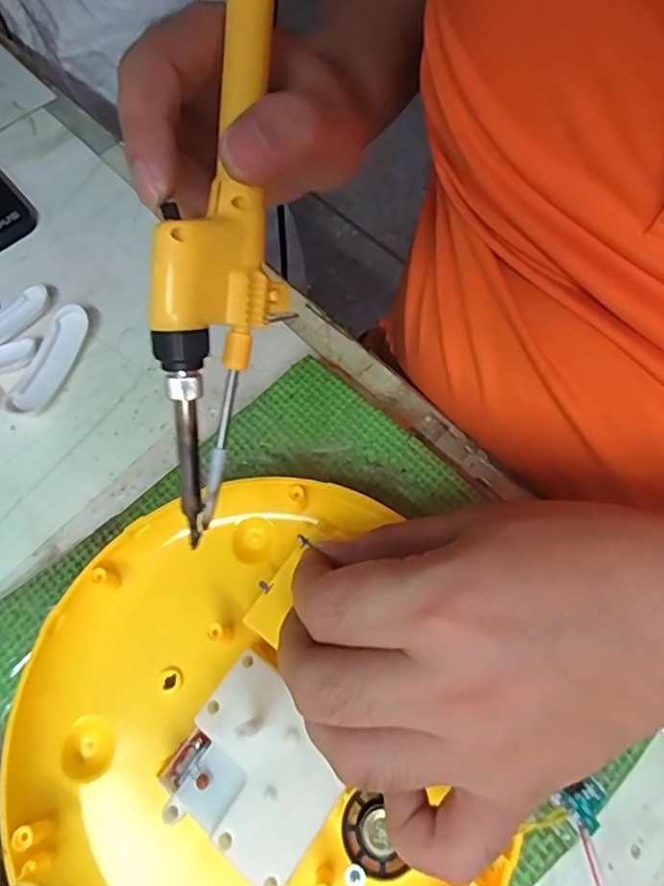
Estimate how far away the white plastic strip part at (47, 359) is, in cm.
32.4
